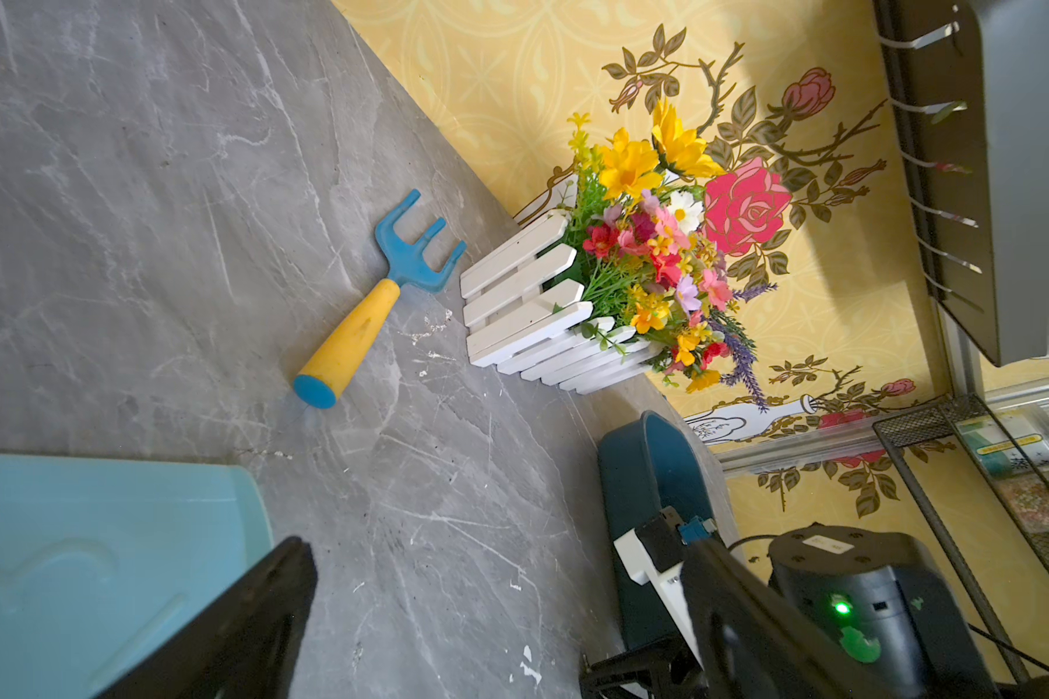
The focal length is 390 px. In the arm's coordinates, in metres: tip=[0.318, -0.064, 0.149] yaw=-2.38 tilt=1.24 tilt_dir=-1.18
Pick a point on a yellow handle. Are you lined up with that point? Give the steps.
Yellow handle: at (324, 377)
Going straight down, the gripper lands at: (260, 593)
Error right in the picture ≈ -0.006 m (as if seen from straight overhead; perspective puts the point's pixel right of the landing spot)
Error up in the picture ≈ 0.094 m
Picture right, in the arm's axes = (cos(yaw), sin(yaw)) = (cos(-2.38), sin(-2.38)) = (-0.724, -0.690)
Picture up, in the arm's axes = (-sin(yaw), cos(yaw)) = (0.690, -0.724)
Move = error right * picture right + error up * picture up = -0.006 * (-0.724, -0.690) + 0.094 * (0.690, -0.724) = (0.069, -0.064) m
New position = tip + move = (0.318, -0.064) + (0.069, -0.064) = (0.387, -0.128) m
Length of the move = sqrt(0.069^2 + (-0.064)^2) = 0.094 m
Lined up (within 0.02 m)? 0.094 >= 0.02, so no
